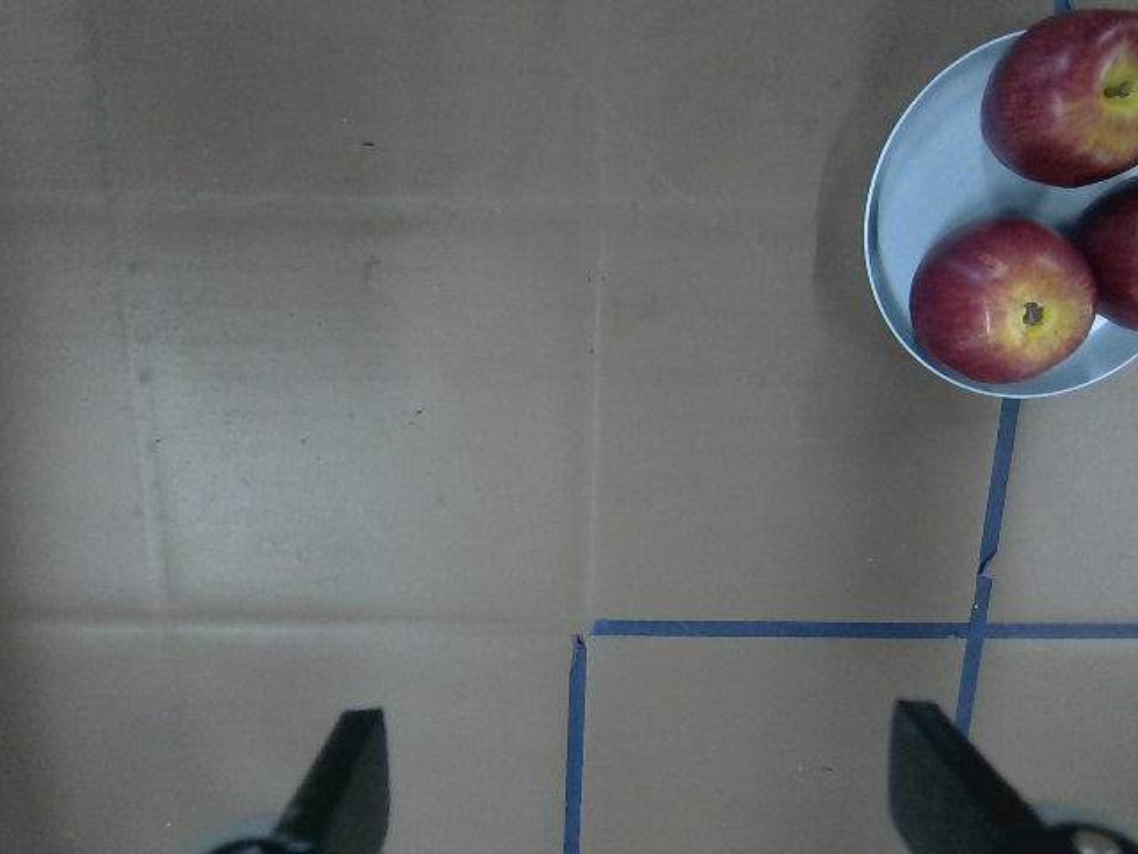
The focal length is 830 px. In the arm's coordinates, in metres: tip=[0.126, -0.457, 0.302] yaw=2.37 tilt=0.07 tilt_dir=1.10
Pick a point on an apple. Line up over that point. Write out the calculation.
Apple: at (1001, 298)
Where the gripper would land: (587, 442)
Error right in the picture ≈ 0.188 m
Error up in the picture ≈ 0.076 m
Picture right, in the arm's axes = (cos(yaw), sin(yaw)) = (cos(2.37), sin(2.37)) = (-0.717, 0.697)
Picture up, in the arm's axes = (-sin(yaw), cos(yaw)) = (-0.697, -0.717)
Move = error right * picture right + error up * picture up = 0.188 * (-0.717, 0.697) + 0.076 * (-0.697, -0.717) = (-0.188, 0.077) m
Goal = tip + move = (0.126, -0.457) + (-0.188, 0.077) = (-0.062, -0.380) m
Length of the move = sqrt((-0.188)^2 + 0.077^2) = 0.203 m
Lined up before the move (within 0.02 m)? 0.203 >= 0.02, so no
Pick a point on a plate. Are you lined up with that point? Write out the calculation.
Plate: at (937, 178)
Where the gripper would land: (587, 442)
Error right in the picture ≈ 0.182 m
Error up in the picture ≈ 0.136 m
Picture right, in the arm's axes = (cos(yaw), sin(yaw)) = (cos(2.37), sin(2.37)) = (-0.717, 0.697)
Picture up, in the arm's axes = (-sin(yaw), cos(yaw)) = (-0.697, -0.717)
Move = error right * picture right + error up * picture up = 0.182 * (-0.717, 0.697) + 0.136 * (-0.697, -0.717) = (-0.225, 0.029) m
Goal = tip + move = (0.126, -0.457) + (-0.225, 0.029) = (-0.099, -0.428) m
Length of the move = sqrt((-0.225)^2 + 0.029^2) = 0.227 m
Lined up (within 0.02 m)? 0.227 >= 0.02, so no
